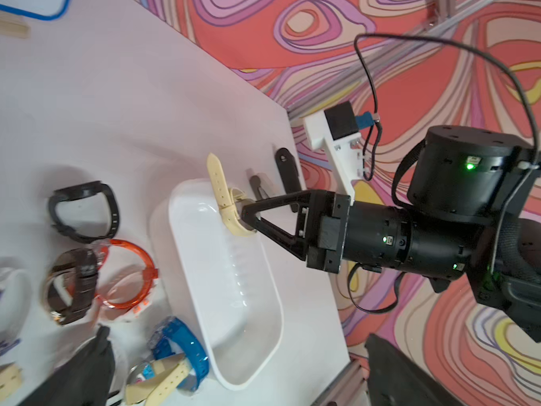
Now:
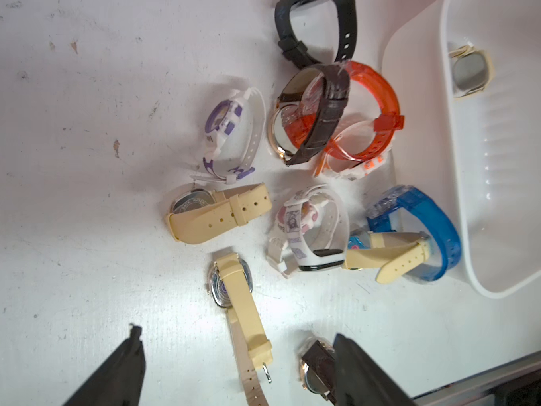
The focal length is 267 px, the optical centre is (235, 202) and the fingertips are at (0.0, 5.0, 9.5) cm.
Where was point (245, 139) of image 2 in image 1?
[14, 311]
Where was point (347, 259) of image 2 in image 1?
[128, 395]
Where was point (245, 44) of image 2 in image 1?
[18, 228]
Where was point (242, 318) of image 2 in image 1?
out of view
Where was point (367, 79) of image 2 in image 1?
[129, 246]
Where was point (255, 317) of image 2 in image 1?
out of view
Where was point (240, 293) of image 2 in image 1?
out of view
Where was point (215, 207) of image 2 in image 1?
out of view
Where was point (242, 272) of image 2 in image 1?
out of view
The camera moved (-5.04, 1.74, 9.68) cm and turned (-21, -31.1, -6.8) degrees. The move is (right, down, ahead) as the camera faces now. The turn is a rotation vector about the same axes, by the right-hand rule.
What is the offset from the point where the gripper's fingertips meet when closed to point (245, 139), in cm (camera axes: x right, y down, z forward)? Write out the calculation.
Same point in image 1: (14, 311)
Lens distortion: small
With the camera's turn undone = (14, 311) rotated by (21, 31.1, 6.8) degrees = (198, 182)
Shift in x = 198 - 245 = -47 px
Pixels from centre = 198 - 235 = -37 px
Depth = (focal length * move right - pixels from centre * move ahead) / shift = (267 * (-5.04) - (-37) * 9.68) / (-47) = (-1345.68 - (-358.16)) / (-47) = -987.52 / (-47) = 21.0 cm
Right of the camera: about 0.7 cm
Down from the camera: about -4.7 cm
From the fingertips = (right, down, depth) - fingertips = (0.7, -4.7, 21.0) - (0.0, 5.0, 9.5) = (0.7, -9.7, 11.5) cm
Between the fingers? no
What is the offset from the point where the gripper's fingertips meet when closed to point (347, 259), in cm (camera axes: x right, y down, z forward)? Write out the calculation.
Same point in image 1: (128, 395)
Lens distortion: small
With the camera's turn undone = (128, 395) rotated by (21, 31.1, 6.8) degrees = (272, 261)
Shift in x = 272 - 347 = -75 px
Pixels from centre = 272 - 235 = 37 px
Depth = (focal length * move right - pixels from centre * move ahead) / shift = (267 * (-5.04) - 37 * 9.68) / (-75) = (-1345.68 - 358.16) / (-75) = -1703.84 / (-75) = 22.7 cm
Right of the camera: about 9.6 cm
Down from the camera: about 4.5 cm
From the fingertips = (right, down, depth) - fingertips = (9.6, 4.5, 22.7) - (0.0, 5.0, 9.5) = (9.6, -0.5, 13.2) cm
Between the fingers? no
